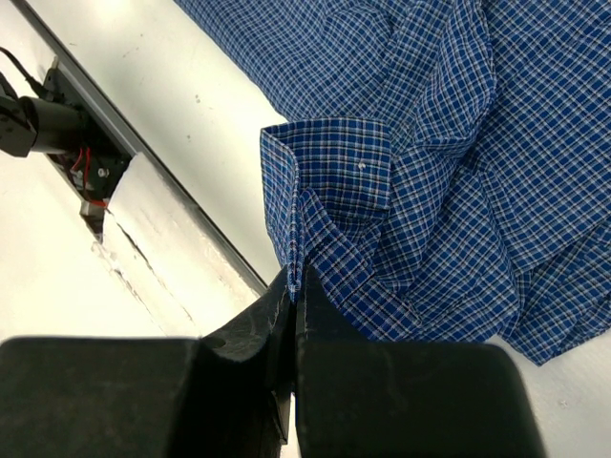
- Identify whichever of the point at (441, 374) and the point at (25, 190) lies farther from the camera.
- The point at (25, 190) is the more distant one.
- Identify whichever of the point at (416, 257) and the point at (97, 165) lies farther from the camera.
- The point at (97, 165) is the more distant one.
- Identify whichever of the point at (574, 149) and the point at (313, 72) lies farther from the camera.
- The point at (313, 72) is the more distant one.
